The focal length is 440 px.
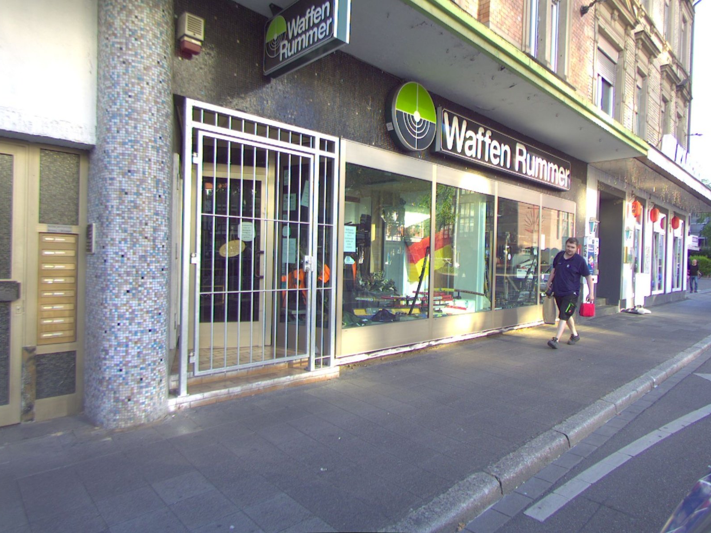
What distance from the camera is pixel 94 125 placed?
3.66 m

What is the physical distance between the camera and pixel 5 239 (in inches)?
138

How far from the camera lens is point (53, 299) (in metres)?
3.73

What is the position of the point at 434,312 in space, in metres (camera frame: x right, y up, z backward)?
(1.20, -0.68, -6.65)

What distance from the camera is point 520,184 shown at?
8.05m

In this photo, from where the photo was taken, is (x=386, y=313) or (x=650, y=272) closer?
(x=386, y=313)

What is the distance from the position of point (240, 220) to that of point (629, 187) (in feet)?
40.6

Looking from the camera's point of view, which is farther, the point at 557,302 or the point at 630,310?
the point at 630,310

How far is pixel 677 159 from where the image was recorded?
488 inches

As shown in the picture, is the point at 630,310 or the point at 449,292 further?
the point at 630,310

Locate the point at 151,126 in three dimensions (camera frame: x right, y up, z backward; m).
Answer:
(-1.64, 1.08, -3.55)

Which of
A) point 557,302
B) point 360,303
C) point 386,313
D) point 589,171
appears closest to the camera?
point 386,313

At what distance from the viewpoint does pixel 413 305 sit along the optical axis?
680 centimetres

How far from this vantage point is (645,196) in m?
13.8

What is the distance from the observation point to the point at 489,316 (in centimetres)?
743

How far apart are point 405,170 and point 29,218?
4082 mm

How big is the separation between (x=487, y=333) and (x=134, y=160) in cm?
623

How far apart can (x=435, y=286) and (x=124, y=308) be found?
5433 millimetres

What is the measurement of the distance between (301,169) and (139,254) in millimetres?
1862

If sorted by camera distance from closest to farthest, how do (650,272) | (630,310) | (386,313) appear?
1. (386,313)
2. (630,310)
3. (650,272)

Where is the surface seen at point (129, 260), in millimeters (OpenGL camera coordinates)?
(-1785, 43, -3497)

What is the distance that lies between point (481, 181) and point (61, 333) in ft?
19.8

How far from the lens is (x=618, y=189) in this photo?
11.9 metres
